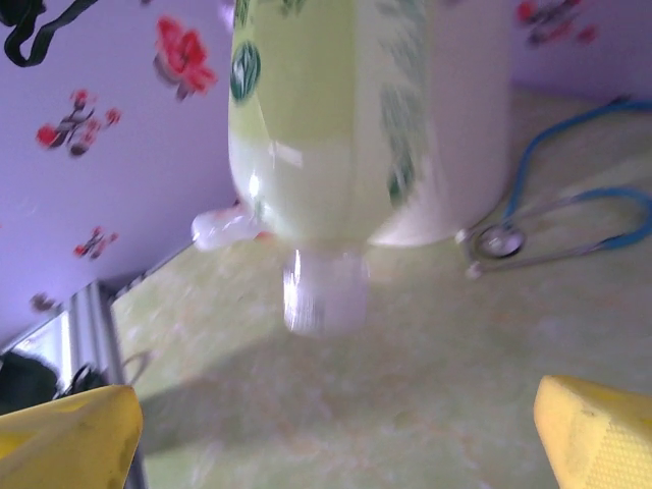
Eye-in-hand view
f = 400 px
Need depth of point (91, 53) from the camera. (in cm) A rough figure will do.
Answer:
About 55 cm.
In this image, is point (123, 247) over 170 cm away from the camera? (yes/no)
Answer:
No.
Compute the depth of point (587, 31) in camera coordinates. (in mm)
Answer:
About 492 mm.
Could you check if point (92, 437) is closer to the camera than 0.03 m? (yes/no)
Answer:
No.
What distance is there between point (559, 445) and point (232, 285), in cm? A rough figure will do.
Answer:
About 50 cm.
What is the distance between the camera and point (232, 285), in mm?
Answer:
About 552 mm.
